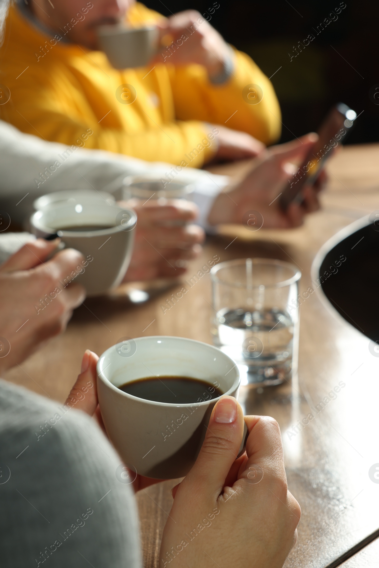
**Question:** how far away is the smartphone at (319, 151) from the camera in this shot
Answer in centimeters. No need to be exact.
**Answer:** 79

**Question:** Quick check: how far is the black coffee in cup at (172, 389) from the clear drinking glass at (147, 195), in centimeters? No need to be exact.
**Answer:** 34

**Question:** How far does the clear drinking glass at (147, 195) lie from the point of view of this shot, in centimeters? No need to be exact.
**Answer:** 78

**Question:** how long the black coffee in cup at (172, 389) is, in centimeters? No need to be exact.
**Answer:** 6

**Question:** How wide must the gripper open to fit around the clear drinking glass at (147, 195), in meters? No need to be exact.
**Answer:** 0.07

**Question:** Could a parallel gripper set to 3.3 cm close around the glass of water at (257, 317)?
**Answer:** No.

